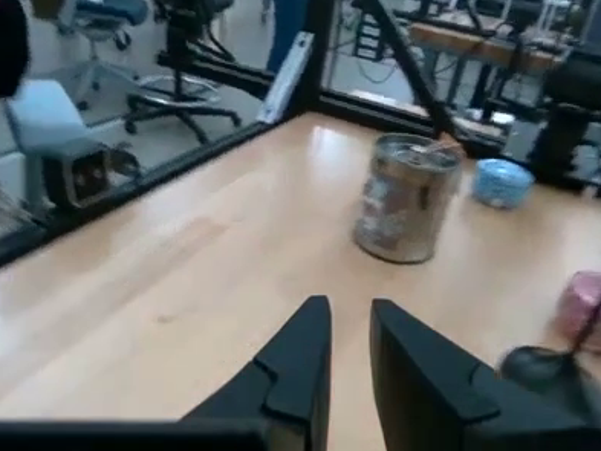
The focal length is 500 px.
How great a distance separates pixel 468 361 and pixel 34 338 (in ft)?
0.97

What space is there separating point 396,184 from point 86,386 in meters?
0.26

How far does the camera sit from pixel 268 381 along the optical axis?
68mm

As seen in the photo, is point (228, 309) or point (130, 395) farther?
point (228, 309)

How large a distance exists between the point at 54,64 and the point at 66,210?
3264 mm

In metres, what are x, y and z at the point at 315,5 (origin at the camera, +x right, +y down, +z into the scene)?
(0.022, -0.307, 0.696)

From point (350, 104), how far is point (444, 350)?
0.73m

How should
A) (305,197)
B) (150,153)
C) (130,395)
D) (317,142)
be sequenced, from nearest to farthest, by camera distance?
(130,395) < (305,197) < (317,142) < (150,153)

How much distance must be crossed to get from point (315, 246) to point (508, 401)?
0.37 meters

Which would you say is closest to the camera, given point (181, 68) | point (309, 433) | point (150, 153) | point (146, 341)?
point (309, 433)

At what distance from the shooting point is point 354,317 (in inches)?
14.18

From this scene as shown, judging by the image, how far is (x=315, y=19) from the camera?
705 mm

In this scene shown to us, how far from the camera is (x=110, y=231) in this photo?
0.41 m

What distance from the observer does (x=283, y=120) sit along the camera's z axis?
0.71 metres

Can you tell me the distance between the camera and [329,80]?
0.77m

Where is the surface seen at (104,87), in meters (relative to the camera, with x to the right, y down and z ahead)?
(-1.224, -0.862, 3.141)

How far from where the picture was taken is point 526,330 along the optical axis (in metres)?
0.38

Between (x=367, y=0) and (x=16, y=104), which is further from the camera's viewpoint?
(x=367, y=0)

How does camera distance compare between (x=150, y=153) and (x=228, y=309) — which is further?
(x=150, y=153)

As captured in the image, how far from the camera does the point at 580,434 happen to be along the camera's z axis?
0.04 meters

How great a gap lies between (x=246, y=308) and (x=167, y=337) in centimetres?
6.0

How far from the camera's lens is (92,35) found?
2.85m

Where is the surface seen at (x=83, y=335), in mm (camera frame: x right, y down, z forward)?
(-134, 68, 307)
